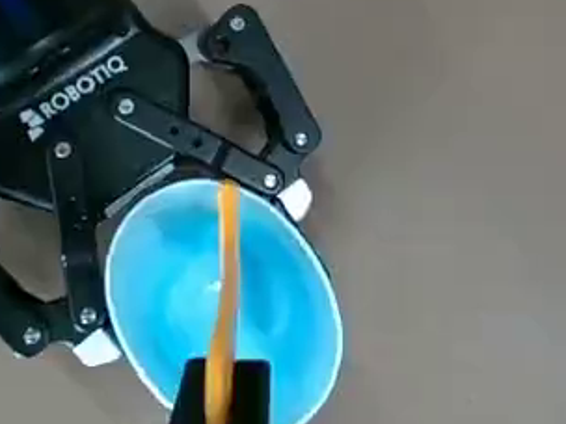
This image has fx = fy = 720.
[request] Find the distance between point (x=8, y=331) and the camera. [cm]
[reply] 24.7 centimetres
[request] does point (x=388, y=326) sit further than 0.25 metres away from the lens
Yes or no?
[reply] Yes
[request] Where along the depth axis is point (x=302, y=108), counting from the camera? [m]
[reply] 0.262 metres
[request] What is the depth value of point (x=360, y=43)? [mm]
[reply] 314 millimetres
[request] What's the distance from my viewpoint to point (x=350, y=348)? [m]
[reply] 0.323 metres
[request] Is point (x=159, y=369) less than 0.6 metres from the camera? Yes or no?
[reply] Yes
